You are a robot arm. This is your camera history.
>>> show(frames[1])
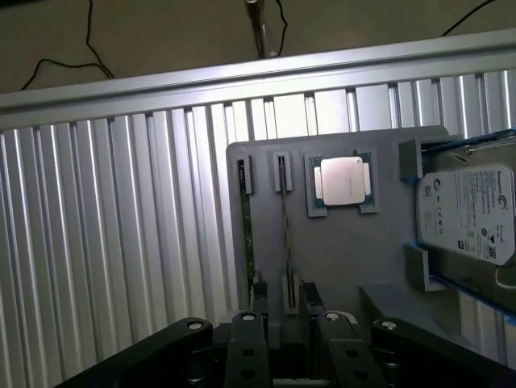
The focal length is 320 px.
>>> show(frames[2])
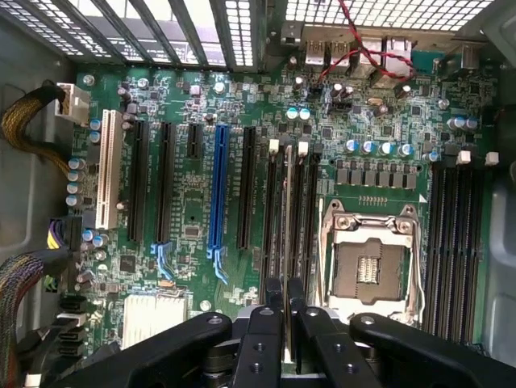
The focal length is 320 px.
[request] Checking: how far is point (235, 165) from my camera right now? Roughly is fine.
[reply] 24 cm.
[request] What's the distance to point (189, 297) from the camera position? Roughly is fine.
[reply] 24 cm.
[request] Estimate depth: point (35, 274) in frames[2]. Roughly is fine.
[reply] 17 cm.
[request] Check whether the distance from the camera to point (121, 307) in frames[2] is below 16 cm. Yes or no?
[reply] No.
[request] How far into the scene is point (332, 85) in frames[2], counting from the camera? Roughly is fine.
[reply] 24 cm.
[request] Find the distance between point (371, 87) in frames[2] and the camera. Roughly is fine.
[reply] 24 cm.
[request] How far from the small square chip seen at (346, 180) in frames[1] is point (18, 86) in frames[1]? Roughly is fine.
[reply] 143 cm.
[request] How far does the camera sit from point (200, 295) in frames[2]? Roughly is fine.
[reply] 24 cm.
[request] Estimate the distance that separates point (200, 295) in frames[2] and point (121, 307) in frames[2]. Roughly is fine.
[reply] 6 cm.
